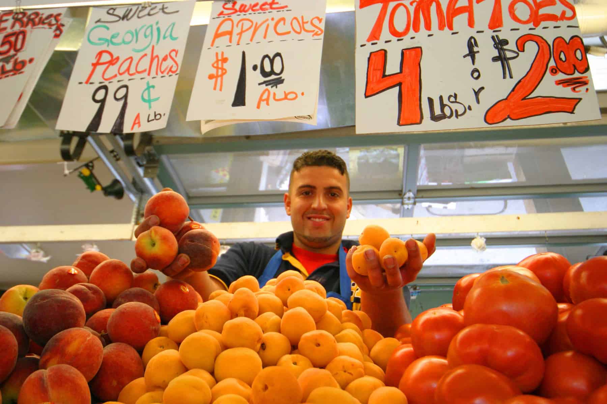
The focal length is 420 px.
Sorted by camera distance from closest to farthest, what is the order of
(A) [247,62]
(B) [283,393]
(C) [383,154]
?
(B) [283,393], (A) [247,62], (C) [383,154]

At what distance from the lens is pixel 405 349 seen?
826mm

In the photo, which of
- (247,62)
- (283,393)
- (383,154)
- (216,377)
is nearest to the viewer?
(283,393)

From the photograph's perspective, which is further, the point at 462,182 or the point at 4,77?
the point at 462,182

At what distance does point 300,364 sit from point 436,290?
3.20 metres

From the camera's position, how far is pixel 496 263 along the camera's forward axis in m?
3.40

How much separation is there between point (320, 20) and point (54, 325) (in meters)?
1.12

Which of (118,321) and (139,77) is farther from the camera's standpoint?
(139,77)

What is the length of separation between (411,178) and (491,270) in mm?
1923

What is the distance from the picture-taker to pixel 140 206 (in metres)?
2.82

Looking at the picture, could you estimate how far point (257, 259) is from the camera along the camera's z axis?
183cm

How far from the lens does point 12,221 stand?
14.9ft

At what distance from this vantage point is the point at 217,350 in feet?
2.52

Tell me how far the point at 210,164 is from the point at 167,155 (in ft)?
0.87

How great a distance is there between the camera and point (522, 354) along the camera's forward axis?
0.59 metres

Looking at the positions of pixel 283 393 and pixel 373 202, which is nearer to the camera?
pixel 283 393

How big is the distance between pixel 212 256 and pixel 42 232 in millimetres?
2350

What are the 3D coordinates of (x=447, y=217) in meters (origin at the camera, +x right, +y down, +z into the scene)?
(0.88, 0.10, 2.60)

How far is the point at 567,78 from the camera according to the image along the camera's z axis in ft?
3.60

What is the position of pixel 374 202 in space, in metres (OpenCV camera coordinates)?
(0.49, 0.00, 2.90)

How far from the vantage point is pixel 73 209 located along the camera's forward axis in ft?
14.0

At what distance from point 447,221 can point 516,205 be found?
0.69m

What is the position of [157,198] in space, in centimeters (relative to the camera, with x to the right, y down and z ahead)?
(-35, -1, 103)
